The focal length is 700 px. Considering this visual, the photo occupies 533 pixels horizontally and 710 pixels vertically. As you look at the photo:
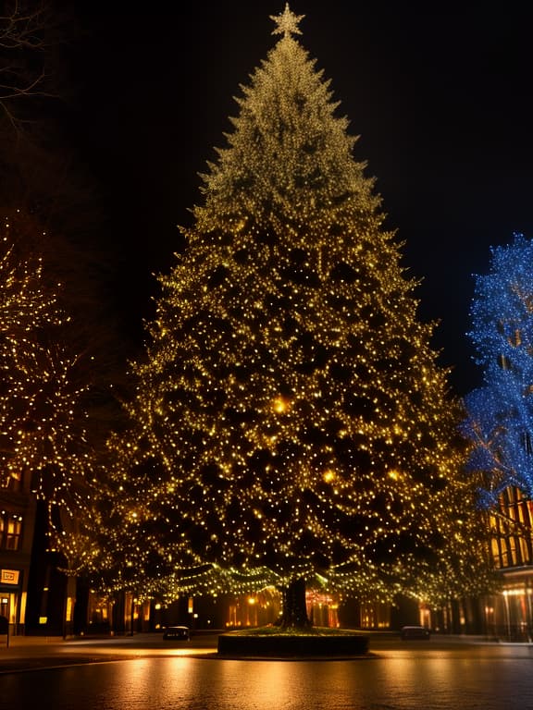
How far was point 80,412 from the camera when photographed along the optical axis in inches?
974

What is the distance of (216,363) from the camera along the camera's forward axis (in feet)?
72.6

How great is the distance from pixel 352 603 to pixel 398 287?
42178 millimetres

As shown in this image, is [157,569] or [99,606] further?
[99,606]

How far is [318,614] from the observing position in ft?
205

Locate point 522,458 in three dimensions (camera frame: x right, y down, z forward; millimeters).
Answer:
(11587, 4673, 31656)

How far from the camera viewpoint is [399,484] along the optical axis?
67.1 ft

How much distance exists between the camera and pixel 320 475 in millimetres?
20219

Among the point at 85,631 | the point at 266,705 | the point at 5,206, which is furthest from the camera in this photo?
the point at 85,631

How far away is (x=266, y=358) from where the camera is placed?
21.9m

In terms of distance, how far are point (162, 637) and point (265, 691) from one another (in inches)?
1541

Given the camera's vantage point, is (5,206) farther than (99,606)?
No

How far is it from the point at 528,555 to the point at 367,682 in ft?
131

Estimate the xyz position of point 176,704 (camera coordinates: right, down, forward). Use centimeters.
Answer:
(-124, 483, 963)

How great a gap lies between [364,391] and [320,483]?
10.4ft

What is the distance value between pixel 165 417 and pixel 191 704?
42.6ft

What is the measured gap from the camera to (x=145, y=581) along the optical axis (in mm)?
22141

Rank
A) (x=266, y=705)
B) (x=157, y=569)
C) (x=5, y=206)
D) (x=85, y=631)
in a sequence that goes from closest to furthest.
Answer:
1. (x=266, y=705)
2. (x=5, y=206)
3. (x=157, y=569)
4. (x=85, y=631)

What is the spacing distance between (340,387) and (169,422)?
5.47 m

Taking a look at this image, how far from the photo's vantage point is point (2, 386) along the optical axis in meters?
20.5

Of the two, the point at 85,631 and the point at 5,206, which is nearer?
the point at 5,206

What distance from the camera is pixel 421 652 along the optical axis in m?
27.6

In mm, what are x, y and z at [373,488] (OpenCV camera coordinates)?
(3099, 3877, 20266)
